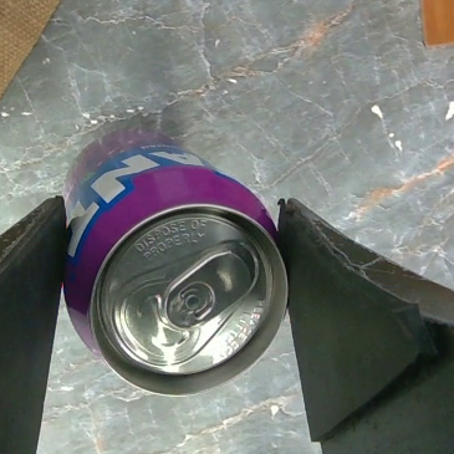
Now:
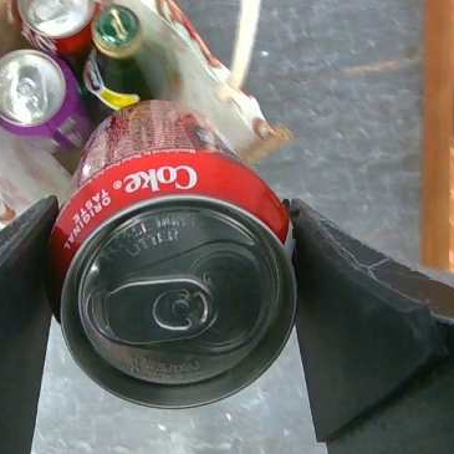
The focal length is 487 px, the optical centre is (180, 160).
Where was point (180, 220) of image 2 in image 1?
moved
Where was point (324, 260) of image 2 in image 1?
on the gripper
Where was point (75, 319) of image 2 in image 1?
moved
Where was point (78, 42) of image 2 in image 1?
out of view
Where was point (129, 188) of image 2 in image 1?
moved
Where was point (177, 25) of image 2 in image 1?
out of view
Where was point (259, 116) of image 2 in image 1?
out of view
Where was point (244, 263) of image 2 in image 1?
moved
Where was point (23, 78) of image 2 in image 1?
out of view
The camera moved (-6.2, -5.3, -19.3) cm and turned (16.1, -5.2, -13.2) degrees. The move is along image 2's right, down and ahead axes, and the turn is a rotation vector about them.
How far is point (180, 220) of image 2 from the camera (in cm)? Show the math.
Same point in image 1: it moved, so can't triangulate
Estimated depth ~ 10.5 cm
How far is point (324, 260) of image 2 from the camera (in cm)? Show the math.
Same point in image 1: it moves with the camera, so can't triangulate
Estimated depth ~ 10.4 cm
